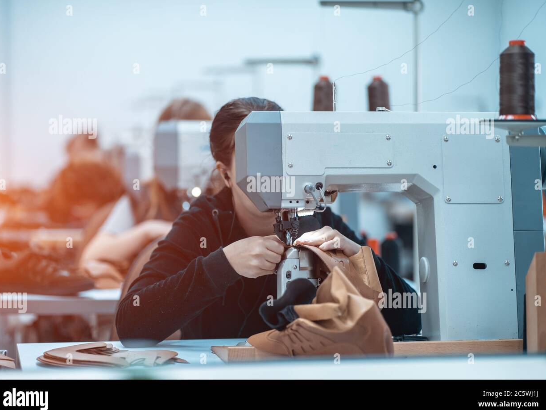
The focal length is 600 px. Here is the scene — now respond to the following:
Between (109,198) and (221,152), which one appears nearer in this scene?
(221,152)

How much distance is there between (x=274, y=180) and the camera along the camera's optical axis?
3.77 ft

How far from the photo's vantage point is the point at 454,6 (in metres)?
1.40

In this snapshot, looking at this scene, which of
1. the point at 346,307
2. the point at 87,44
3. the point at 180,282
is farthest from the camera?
the point at 87,44

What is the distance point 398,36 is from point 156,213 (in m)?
1.59

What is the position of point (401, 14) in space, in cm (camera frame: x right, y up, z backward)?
(44, 66, -207)

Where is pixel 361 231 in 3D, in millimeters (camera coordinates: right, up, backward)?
(470, -139, -3191)

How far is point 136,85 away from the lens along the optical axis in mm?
4673

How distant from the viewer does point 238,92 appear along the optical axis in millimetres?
4243

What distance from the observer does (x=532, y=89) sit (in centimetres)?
106

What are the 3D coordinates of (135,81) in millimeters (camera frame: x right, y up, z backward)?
(-1067, 953, -4654)

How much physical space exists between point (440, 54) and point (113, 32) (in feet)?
11.6

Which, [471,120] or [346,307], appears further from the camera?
[471,120]

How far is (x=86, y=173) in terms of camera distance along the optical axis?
15.9ft

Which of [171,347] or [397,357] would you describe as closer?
[397,357]

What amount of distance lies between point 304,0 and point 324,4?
59.0 inches

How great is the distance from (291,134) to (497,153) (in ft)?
1.41

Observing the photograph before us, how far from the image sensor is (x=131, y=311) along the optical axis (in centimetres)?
135

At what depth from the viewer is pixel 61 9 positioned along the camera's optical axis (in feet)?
14.6

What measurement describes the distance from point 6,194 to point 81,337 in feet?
4.95

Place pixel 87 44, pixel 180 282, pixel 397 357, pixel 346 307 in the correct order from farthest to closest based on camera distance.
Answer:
pixel 87 44 → pixel 180 282 → pixel 397 357 → pixel 346 307

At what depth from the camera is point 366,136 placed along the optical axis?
1175mm
